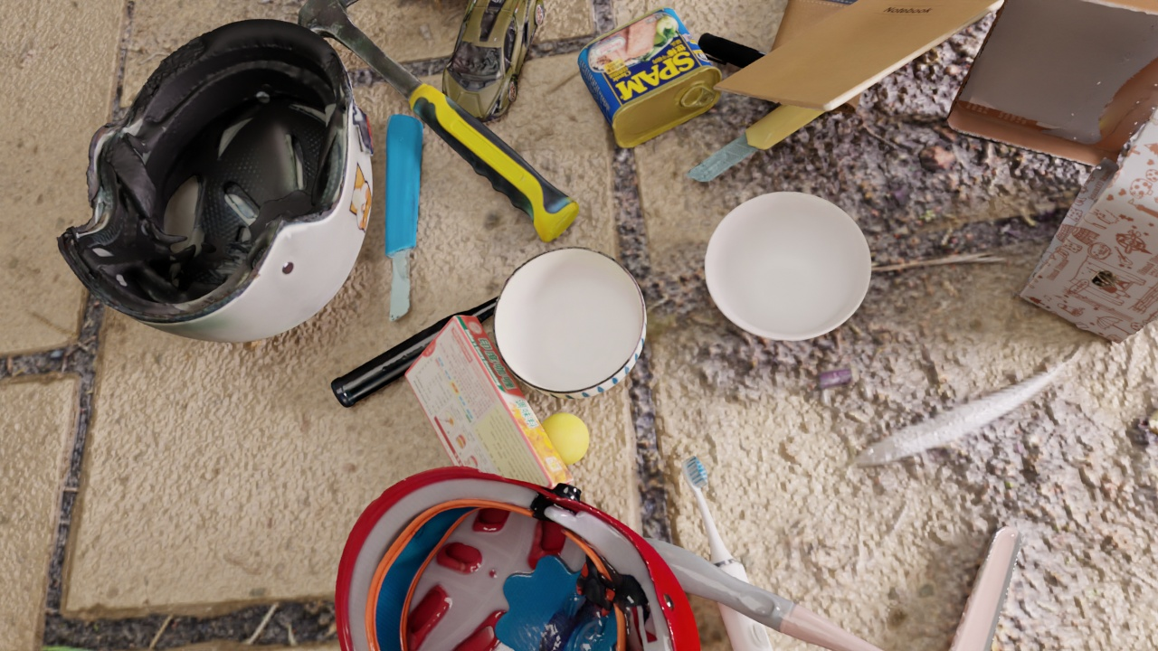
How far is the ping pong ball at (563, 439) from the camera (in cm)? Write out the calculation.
Edges: (552, 414), (582, 458)
Physical size ≈ 4.1 cm
Size in pixels = √((582 - 552)² + (458 - 414)²) = 53 px
Focal length ≈ 830 px
Depth = focal length · physical size / size in pixels = 830 · 4.1 / 53 = 64.2 cm
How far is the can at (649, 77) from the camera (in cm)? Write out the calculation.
Edges: (595, 102), (701, 49)
Physical size ≈ 10.2 cm
Size in pixels = √((701 - 595)² + (102 - 49)²) = 119 px
Depth = focal length · physical size / size in pixels = 830 · 10.2 / 119 = 71.1 cm
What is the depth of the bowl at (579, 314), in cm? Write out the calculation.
Edges: (493, 323), (646, 323)
Physical size ≈ 11.9 cm
Size in pixels = 646 - 493 = 153 px
Depth = focal length · physical size / size in pixels = 830 · 11.9 / 153 = 64.6 cm
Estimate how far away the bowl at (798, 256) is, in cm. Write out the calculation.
Edges: (704, 266), (872, 266)
Physical size ≈ 12.8 cm
Size in pixels = 872 - 704 = 168 px
Depth = focal length · physical size / size in pixels = 830 · 12.8 / 168 = 63.2 cm
